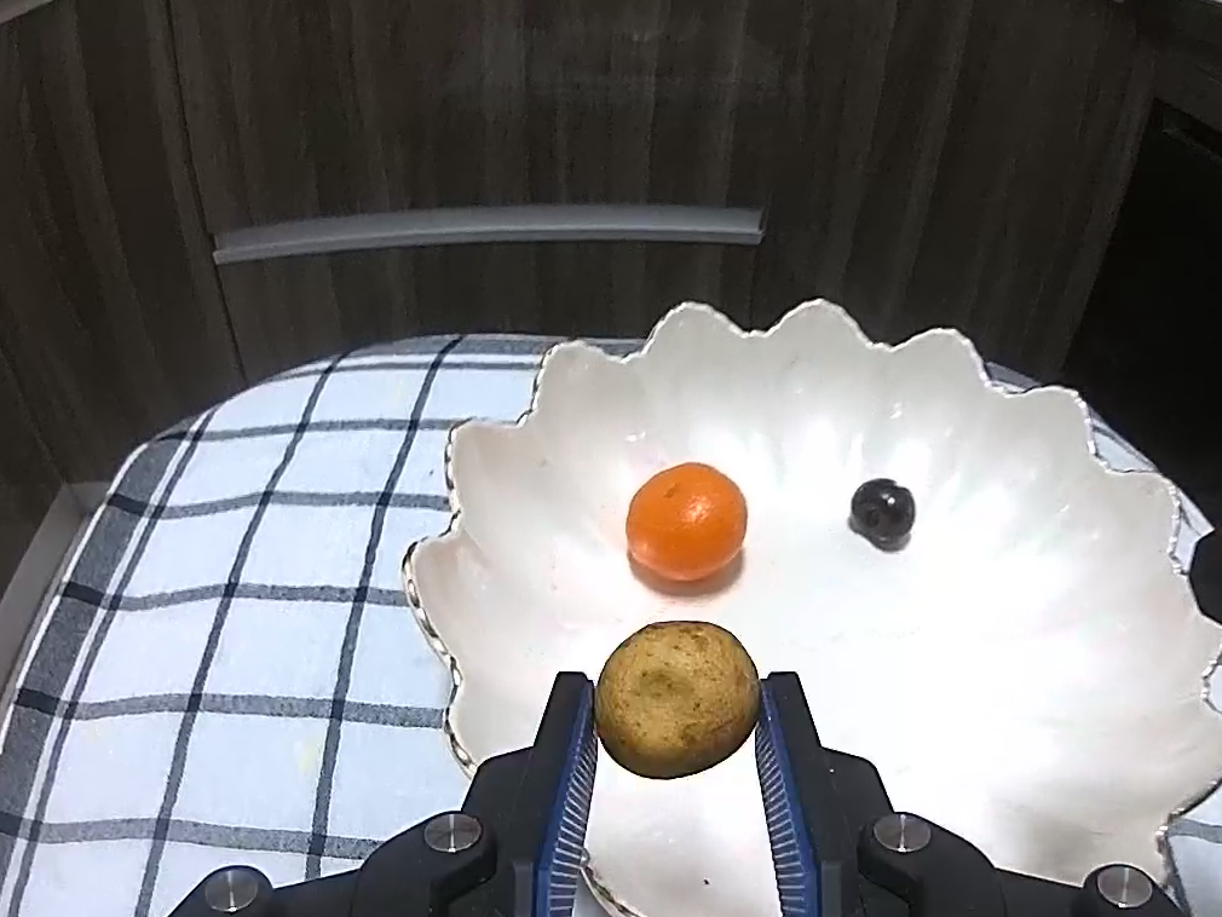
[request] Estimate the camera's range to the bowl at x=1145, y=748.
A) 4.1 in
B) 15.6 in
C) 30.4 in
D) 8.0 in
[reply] D)
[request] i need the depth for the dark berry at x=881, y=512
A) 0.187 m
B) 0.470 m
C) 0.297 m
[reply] C)
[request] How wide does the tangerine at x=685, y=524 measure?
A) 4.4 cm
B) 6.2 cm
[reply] A)
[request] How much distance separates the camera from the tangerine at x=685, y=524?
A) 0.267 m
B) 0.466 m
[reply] A)
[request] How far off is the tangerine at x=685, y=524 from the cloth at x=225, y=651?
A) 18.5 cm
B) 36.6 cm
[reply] A)
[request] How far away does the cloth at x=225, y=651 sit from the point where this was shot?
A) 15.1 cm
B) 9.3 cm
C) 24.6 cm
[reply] C)
